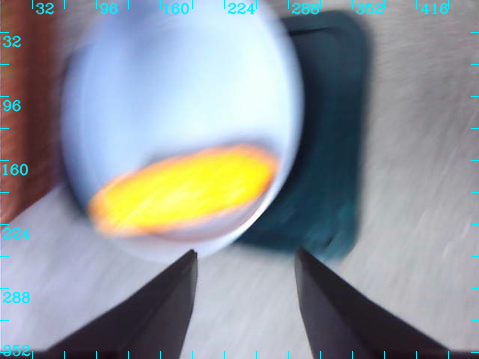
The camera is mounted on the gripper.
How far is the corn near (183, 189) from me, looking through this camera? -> The depth is 21.6 centimetres.
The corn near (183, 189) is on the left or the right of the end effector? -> Pretty sure it's left.
